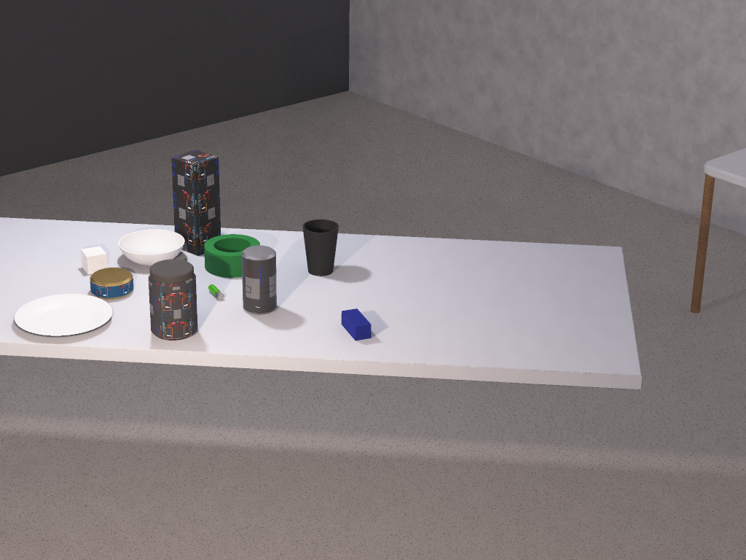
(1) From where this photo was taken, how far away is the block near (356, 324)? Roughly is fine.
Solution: 2.9 m
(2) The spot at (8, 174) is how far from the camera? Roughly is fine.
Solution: 5.5 m
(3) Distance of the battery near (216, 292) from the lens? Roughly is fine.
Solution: 3.0 m
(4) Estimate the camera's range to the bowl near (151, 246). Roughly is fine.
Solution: 3.2 m
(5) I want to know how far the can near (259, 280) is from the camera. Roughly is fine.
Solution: 2.9 m
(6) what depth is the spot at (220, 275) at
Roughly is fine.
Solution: 3.1 m
